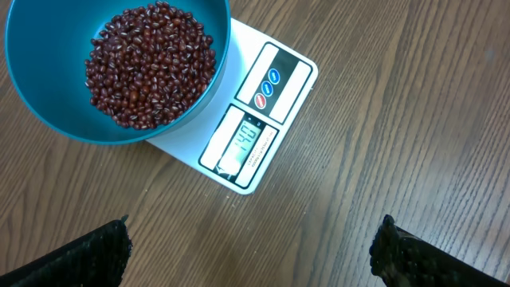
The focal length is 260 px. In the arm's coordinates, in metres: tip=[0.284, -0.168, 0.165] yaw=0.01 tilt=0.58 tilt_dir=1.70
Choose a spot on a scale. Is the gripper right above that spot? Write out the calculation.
Scale: at (272, 88)
Going straight down, the gripper lands at: (267, 197)
Error right in the image: about 0.004 m
Error up in the image: about 0.108 m
Image right, in the arm's axes = (cos(yaw), sin(yaw)) = (cos(0.01), sin(0.01)) = (1.000, 0.010)
Image up, in the arm's axes = (-sin(yaw), cos(yaw)) = (-0.010, 1.000)
Move = error right * image right + error up * image up = 0.004 * (1.000, 0.010) + 0.108 * (-0.010, 1.000) = (0.003, 0.108) m
Target = tip + move = (0.284, -0.168) + (0.003, 0.108) = (0.287, -0.060) m
Length of the move = sqrt(0.003^2 + 0.108^2) = 0.108 m
Lined up (within 0.02 m)? 0.108 >= 0.02, so no
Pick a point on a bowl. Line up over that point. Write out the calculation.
Bowl: at (32, 71)
Going straight down, the gripper lands at: (267, 197)
Error right in the image: about -0.177 m
Error up in the image: about 0.099 m
Image right, in the arm's axes = (cos(yaw), sin(yaw)) = (cos(0.01), sin(0.01)) = (1.000, 0.010)
Image up, in the arm's axes = (-sin(yaw), cos(yaw)) = (-0.010, 1.000)
Move = error right * image right + error up * image up = -0.177 * (1.000, 0.010) + 0.099 * (-0.010, 1.000) = (-0.178, 0.097) m
Target = tip + move = (0.284, -0.168) + (-0.178, 0.097) = (0.106, -0.071) m
Length of the move = sqrt((-0.178)^2 + 0.097^2) = 0.203 m
Lined up before the move (within 0.02 m)? 0.203 >= 0.02, so no
